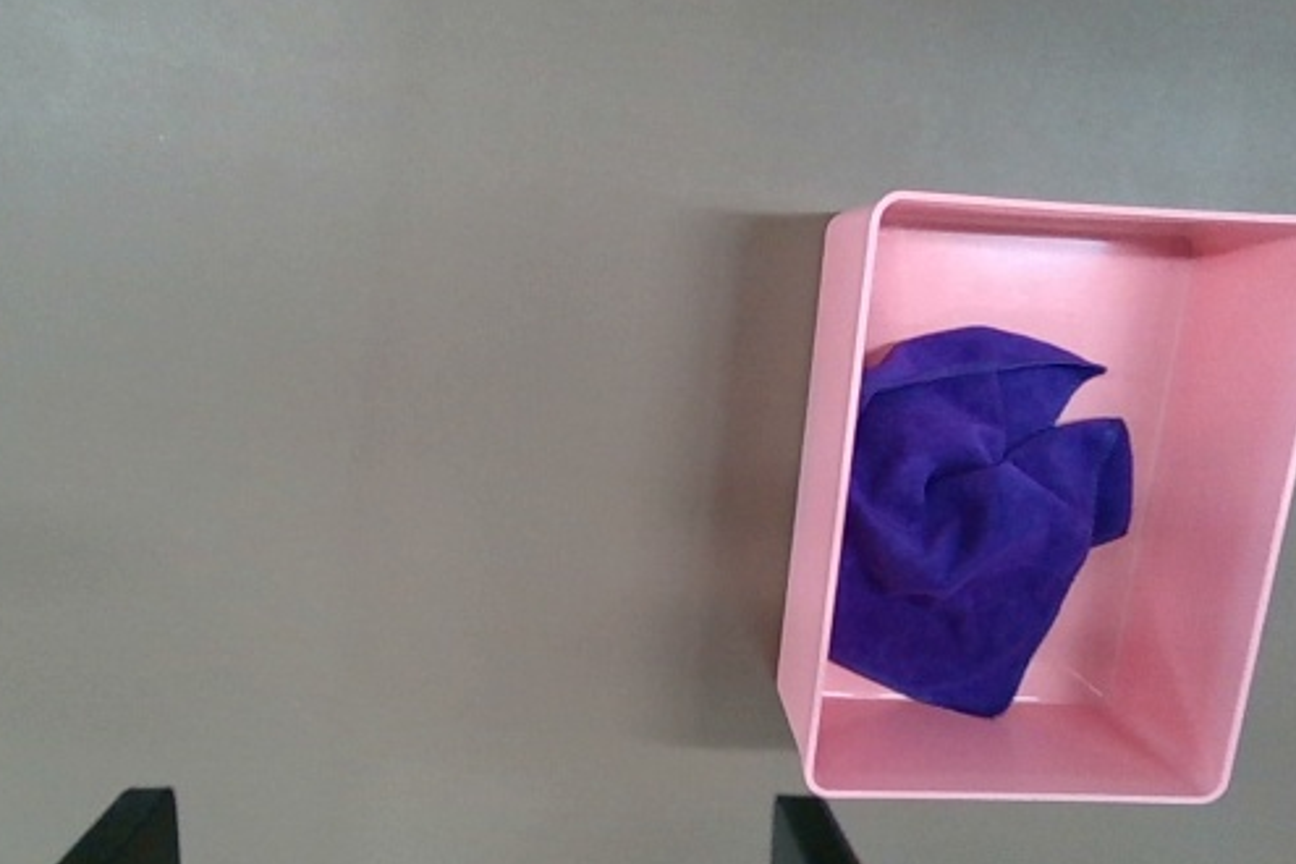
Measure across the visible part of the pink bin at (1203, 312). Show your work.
Real span ~ 25.2 cm
Opposite edges: (802, 476), (1281, 528)
Apparent span = sqrt((1281 - 802)**2 + (528 - 476)**2) = 482 px
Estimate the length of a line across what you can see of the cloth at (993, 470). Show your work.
Real span ~ 23.8 cm
Opposite edges: (962, 711), (1011, 334)
Apparent span = sqrt((1011 - 962)**2 + (711 - 334)**2) = 380 px
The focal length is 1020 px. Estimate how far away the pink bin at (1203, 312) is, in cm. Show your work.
Depth = focal length * real span / apparent span = 1020 * 25.2 / 482 = 53.3 cm
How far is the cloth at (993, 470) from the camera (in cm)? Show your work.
Depth = focal length * real span / apparent span = 1020 * 23.8 / 380 = 63.9 cm
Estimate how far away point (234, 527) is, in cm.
60.6
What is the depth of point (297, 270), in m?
0.574
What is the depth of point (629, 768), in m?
0.652
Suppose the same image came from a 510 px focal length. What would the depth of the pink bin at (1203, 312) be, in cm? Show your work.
Depth = focal length * real span / apparent span = 510 * 25.2 / 482 = 26.7 cm
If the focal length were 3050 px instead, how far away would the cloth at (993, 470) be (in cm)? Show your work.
Depth = focal length * real span / apparent span = 3050 * 23.8 / 380 = 191.0 cm
